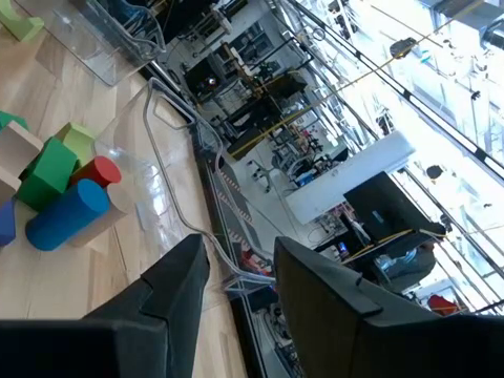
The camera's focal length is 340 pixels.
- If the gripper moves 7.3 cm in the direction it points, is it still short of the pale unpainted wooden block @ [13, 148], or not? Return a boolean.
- True
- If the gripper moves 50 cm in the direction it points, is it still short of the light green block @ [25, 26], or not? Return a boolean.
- False
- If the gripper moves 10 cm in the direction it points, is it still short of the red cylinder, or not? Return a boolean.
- True
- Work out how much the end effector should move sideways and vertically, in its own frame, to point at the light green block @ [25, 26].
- Left 23.2 cm and up 9.9 cm.
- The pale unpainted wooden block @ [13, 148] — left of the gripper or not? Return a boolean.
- True
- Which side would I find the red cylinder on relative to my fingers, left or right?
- Left.
